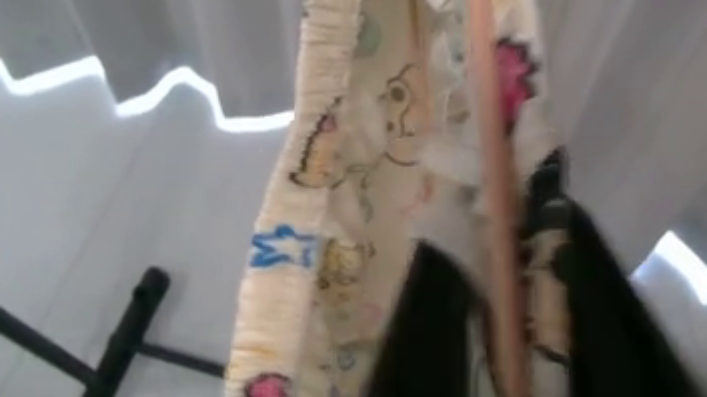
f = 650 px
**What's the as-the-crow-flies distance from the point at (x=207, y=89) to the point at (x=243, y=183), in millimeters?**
206 mm

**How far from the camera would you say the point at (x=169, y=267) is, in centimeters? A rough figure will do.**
116 cm

